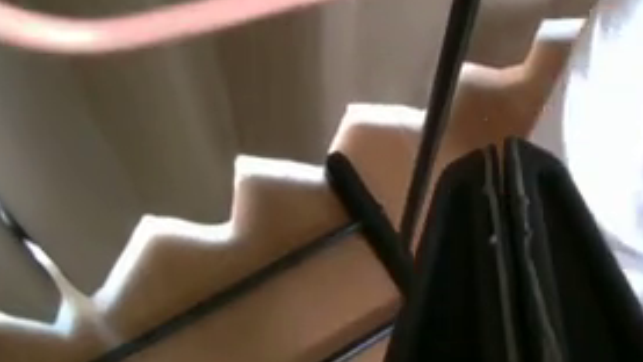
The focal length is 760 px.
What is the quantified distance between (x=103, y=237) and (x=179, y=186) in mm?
118

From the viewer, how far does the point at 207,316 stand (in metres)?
1.09

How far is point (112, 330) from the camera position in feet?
3.53

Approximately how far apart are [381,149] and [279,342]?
0.35 m

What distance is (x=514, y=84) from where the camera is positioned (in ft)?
4.18

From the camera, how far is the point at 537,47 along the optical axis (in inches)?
49.58

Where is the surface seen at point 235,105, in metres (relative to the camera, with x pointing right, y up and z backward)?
(-0.106, 0.097, -1.006)

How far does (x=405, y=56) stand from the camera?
1.10 metres

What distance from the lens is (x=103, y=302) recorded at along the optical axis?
3.597 ft

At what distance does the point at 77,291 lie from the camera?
1.09m

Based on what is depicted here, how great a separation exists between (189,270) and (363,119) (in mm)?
359

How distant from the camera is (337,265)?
3.694ft

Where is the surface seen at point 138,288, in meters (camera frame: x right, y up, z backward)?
(-0.251, -0.152, -1.106)

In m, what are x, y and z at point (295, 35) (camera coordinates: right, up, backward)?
(-0.026, 0.167, -0.892)

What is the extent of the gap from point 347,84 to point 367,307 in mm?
322

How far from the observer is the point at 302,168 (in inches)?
47.05
